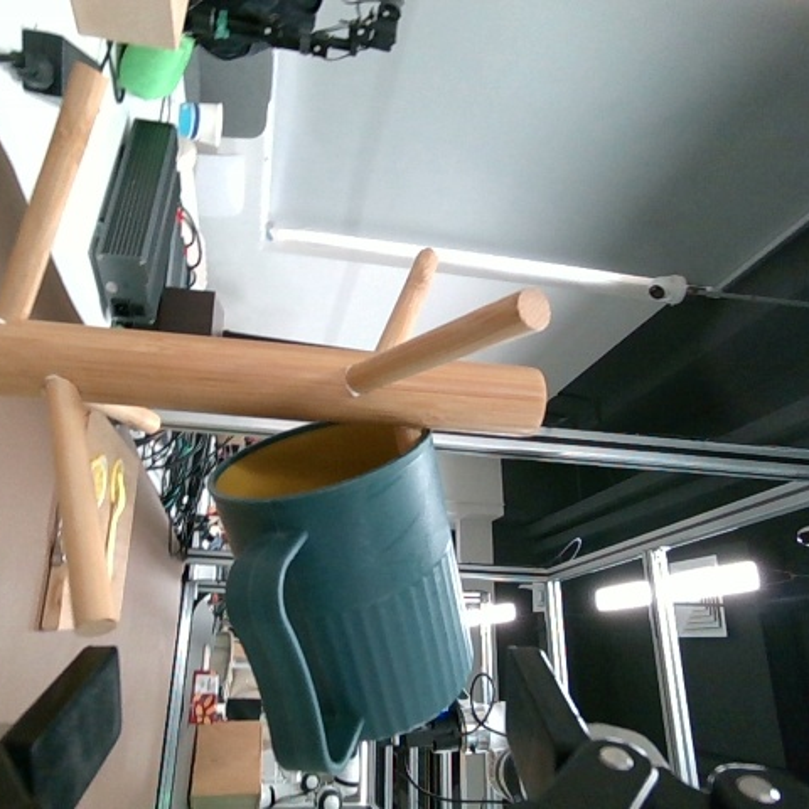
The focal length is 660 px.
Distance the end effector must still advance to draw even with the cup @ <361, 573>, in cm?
4.5 cm
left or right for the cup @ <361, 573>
right
